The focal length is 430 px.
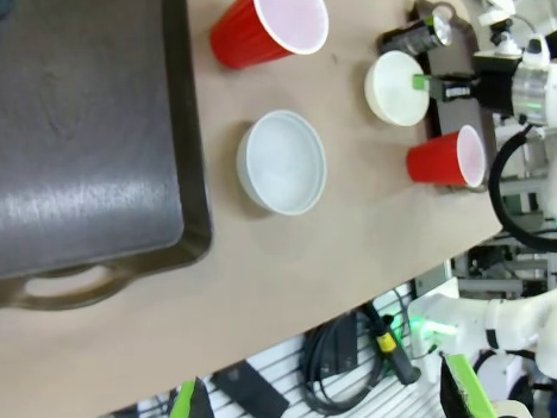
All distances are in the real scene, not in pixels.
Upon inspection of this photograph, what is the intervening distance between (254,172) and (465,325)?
91.0 centimetres

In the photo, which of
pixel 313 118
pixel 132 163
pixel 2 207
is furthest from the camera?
pixel 313 118

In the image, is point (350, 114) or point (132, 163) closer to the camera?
point (132, 163)

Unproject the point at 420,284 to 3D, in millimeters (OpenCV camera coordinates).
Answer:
(383, 203, 1110)

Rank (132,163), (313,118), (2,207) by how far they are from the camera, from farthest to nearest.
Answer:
1. (313,118)
2. (132,163)
3. (2,207)

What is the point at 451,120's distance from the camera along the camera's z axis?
82.8 cm

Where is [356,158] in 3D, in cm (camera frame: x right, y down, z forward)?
(12.0, -7.8, 65.7)

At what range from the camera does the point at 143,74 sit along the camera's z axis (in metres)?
0.42

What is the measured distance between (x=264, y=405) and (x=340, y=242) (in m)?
0.32

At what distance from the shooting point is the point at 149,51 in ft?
1.40

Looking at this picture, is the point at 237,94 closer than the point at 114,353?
No

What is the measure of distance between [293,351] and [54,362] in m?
0.50

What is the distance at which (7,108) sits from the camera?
321 mm

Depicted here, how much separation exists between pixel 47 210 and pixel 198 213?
0.15 meters

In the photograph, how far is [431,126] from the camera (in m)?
0.83

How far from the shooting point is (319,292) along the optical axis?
0.59 m

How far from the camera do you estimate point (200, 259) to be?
43.1 cm

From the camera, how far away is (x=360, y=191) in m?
0.66

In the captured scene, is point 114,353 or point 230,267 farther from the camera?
point 230,267

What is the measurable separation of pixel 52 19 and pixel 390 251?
1.980ft

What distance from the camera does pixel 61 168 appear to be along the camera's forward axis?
14.11 inches

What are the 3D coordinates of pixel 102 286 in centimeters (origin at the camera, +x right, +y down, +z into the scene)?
(-16.3, 7.1, 37.4)

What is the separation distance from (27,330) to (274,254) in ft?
1.03
